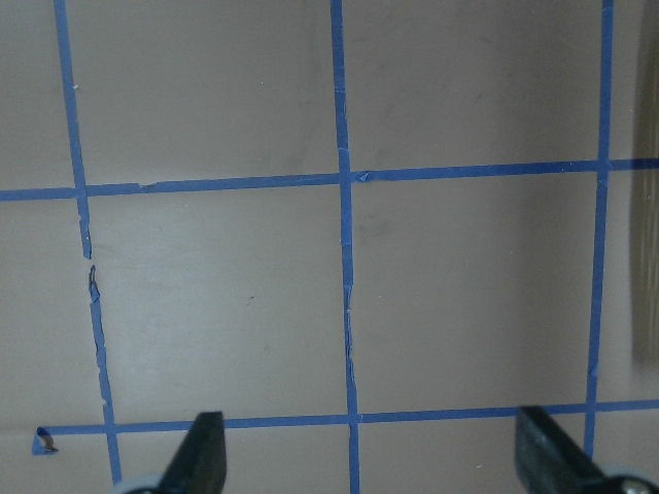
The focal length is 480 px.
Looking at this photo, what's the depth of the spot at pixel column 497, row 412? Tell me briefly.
Approximately 19.0 in.

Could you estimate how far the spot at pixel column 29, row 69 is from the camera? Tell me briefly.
16.7 in or so.

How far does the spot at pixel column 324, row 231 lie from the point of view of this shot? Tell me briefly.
The camera is 17.8 in from the spot at pixel column 324, row 231.

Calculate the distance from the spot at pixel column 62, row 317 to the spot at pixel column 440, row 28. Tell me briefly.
~17.5 in

